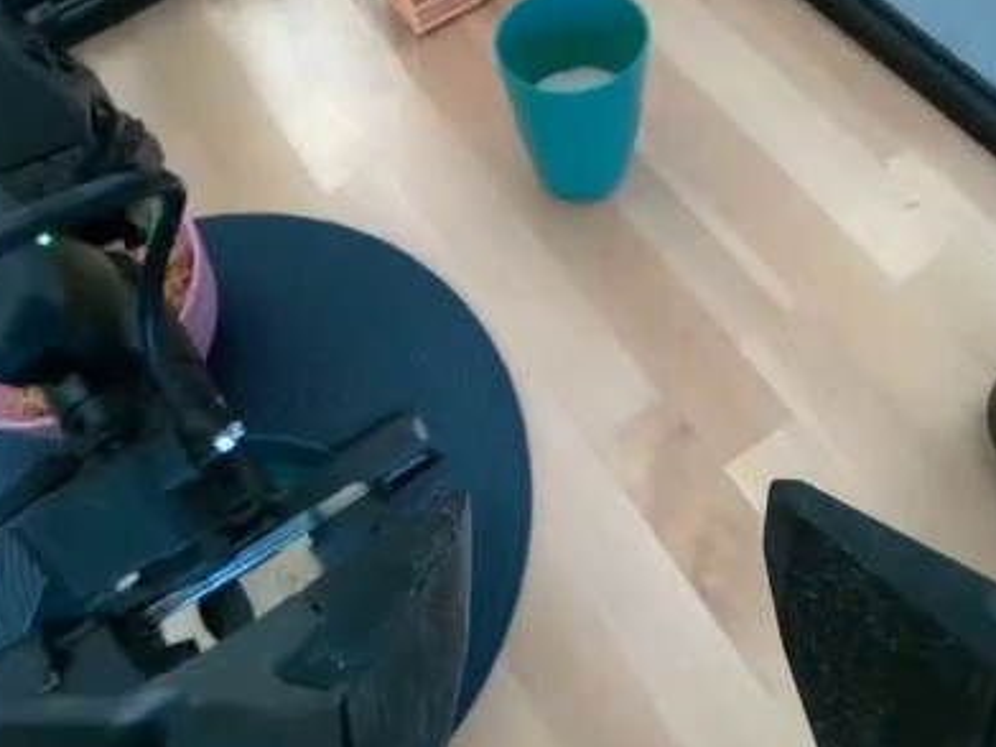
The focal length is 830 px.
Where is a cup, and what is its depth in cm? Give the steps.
Location: (574, 31)
Edge pixels: (508, 93), (640, 93)
Span in pixels = 640 − 508 = 132 px
Actual span ≈ 6.7 cm
Distance from the camera = focal length × actual span / span in pixels = 830 × 6.7 / 132 = 42.1 cm
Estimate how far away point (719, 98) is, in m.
0.518
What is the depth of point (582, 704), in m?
0.379
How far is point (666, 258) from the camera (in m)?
0.474
